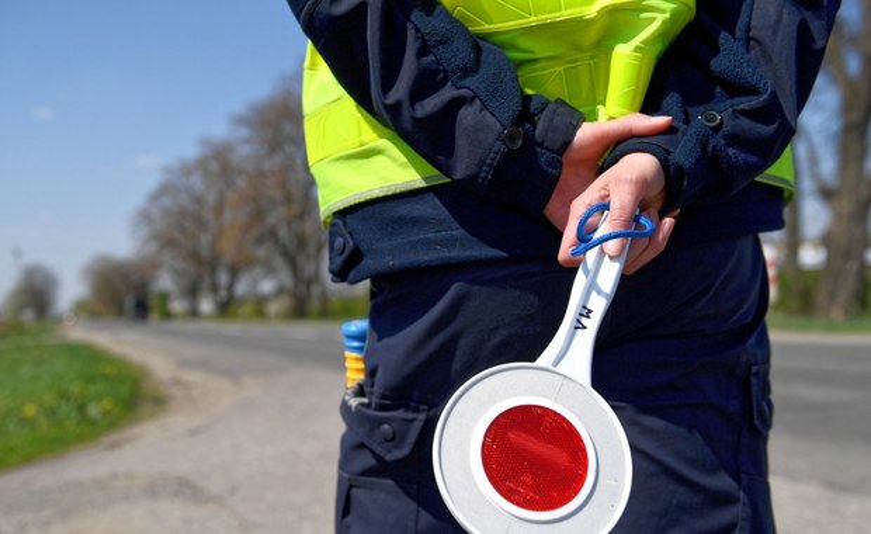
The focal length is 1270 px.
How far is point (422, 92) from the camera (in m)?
0.958
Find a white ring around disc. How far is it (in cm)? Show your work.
Location: (503, 500)
Opposite edges: (481, 419), (583, 502)
Span in the image = sqrt((583 - 481)^2 + (502 - 419)^2) = 132 px
Actual span: about 9.8 cm
Distance = focal length * actual span / span in the image = 1270 * 9.8 / 132 = 94.3 cm
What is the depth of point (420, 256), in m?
0.970
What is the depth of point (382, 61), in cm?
95.9
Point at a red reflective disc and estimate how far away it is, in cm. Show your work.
Location: (534, 457)
Opposite edges: (496, 416), (573, 498)
Span in the image = sqrt((573 - 496)^2 + (498 - 416)^2) = 112 px
Actual span: about 8.3 cm
Distance = focal length * actual span / span in the image = 1270 * 8.3 / 112 = 94.1 cm
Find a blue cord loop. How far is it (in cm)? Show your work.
Location: (610, 235)
Opposite edges: (578, 235), (653, 224)
Span in the image = sqrt((653 - 578)^2 + (235 - 224)^2) = 76 px
Actual span: about 5.7 cm
Distance = focal length * actual span / span in the image = 1270 * 5.7 / 76 = 95.2 cm
